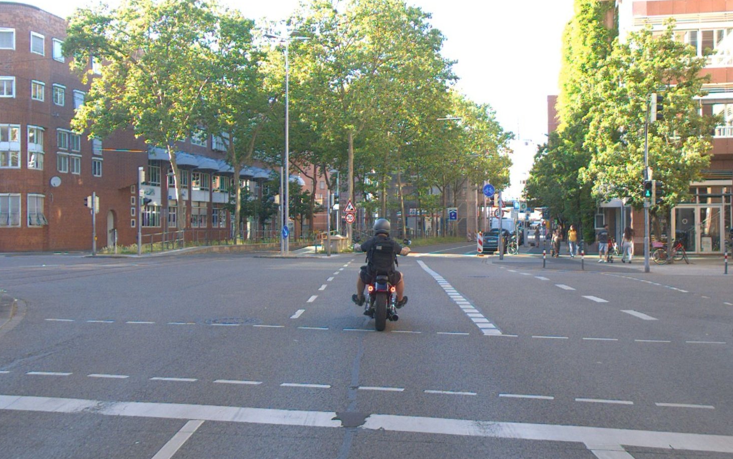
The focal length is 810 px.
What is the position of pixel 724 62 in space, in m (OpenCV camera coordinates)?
(18.66, -8.26, 41.25)

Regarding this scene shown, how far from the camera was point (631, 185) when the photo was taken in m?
36.0

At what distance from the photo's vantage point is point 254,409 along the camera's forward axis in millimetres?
6891

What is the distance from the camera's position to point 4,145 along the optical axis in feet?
199

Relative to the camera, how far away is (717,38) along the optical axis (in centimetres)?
4391

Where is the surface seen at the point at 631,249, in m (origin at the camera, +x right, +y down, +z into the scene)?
(12.35, 0.90, 37.29)

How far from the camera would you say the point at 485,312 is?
1433 centimetres

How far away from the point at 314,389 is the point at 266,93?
184ft

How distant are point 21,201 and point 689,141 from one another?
48.2 meters

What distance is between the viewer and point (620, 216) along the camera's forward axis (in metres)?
50.9

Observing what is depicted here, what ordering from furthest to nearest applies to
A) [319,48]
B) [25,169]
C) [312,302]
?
[25,169], [319,48], [312,302]

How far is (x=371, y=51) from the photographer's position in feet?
174

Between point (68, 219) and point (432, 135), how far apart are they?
33.5m

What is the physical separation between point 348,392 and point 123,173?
70.1m

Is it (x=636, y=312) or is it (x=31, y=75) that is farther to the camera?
(x=31, y=75)

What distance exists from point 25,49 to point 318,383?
6071 centimetres

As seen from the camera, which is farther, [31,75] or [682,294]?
[31,75]

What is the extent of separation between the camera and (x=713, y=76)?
1461 inches

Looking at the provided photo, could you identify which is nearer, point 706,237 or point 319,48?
point 706,237

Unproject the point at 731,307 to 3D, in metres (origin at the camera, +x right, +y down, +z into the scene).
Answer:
(6.97, 1.41, 15.18)

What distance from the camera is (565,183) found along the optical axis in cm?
4050

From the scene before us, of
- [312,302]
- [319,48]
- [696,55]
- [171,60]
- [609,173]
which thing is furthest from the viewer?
[319,48]

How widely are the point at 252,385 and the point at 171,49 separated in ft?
146
